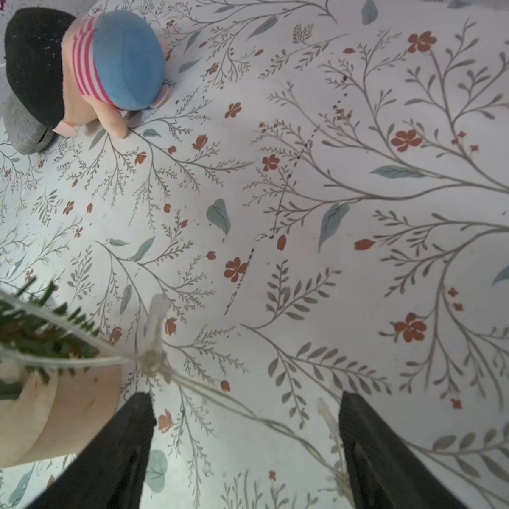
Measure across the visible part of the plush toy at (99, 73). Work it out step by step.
Real size ~ 16.0 cm
Opposite edges: (6, 71), (164, 75)
Size in the image = sqrt((164 - 6)**2 + (75 - 71)**2) = 158 px
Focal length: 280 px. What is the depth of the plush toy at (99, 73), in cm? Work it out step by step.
Distance from the camera = focal length * real size / size in the image = 280 * 16.0 / 158 = 28.4 cm
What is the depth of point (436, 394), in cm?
12.9
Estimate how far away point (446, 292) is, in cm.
14.1
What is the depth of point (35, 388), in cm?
17.3
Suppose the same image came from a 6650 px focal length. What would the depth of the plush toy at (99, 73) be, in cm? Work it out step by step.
Distance from the camera = focal length * real size / size in the image = 6650 * 16.0 / 158 = 673.4 cm
